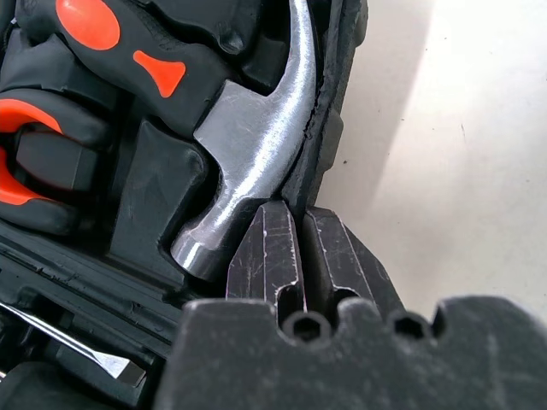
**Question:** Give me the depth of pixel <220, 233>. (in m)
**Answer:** 0.096 m

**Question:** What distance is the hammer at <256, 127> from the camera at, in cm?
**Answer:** 9.3 cm

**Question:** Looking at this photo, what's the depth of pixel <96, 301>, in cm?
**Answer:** 10.1 cm

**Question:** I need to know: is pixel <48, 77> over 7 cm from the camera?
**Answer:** yes

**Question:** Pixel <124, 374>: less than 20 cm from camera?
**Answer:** yes

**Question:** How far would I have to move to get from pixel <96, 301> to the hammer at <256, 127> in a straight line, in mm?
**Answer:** 71 mm

